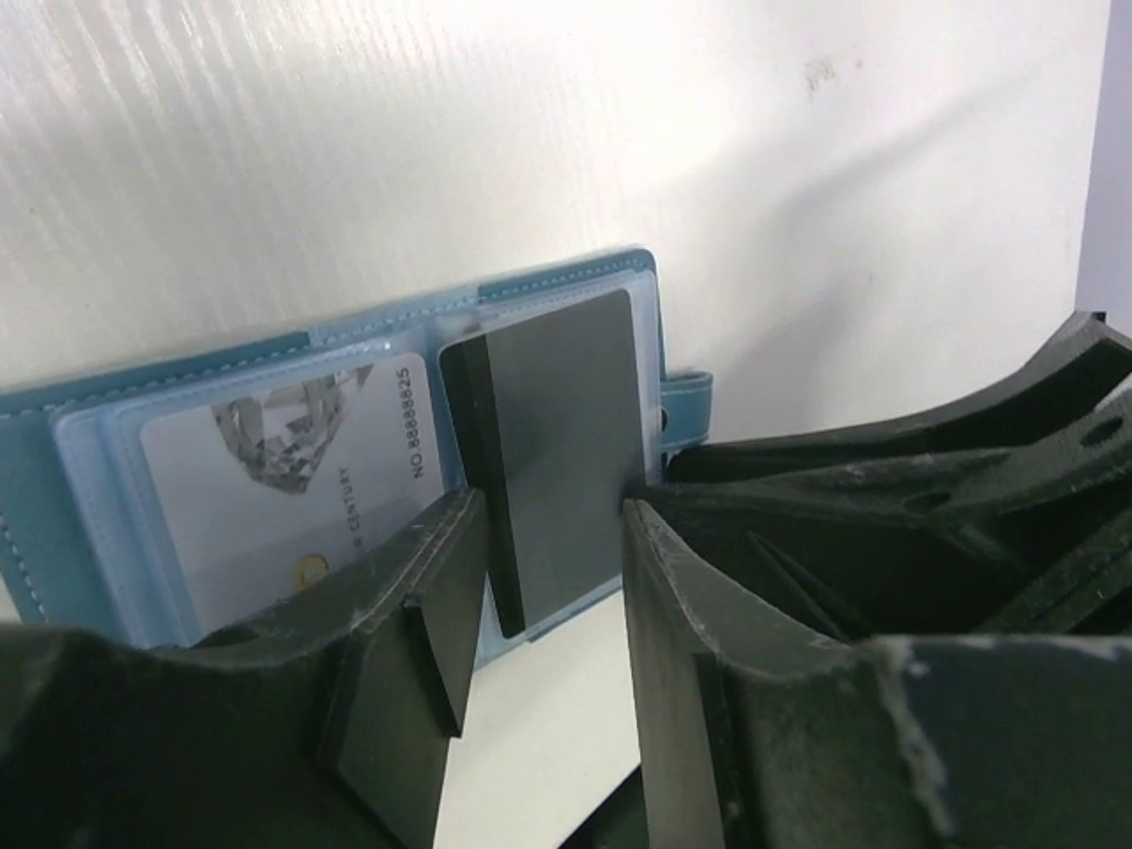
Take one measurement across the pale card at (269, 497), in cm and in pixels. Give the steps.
True size ≈ 5.5 cm
Opposite edges: (169, 529), (436, 446)
Size in the image = √((436 - 169)² + (529 - 446)²) = 280 px
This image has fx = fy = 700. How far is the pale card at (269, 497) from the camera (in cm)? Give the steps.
Distance = focal length · true size / size in the image = 700 · 5.5 / 280 = 13.8 cm
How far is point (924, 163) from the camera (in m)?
0.287
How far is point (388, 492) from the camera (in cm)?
15.2
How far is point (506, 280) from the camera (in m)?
0.169
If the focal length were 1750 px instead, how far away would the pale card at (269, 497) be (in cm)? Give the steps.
Distance = focal length · true size / size in the image = 1750 · 5.5 / 280 = 34.4 cm
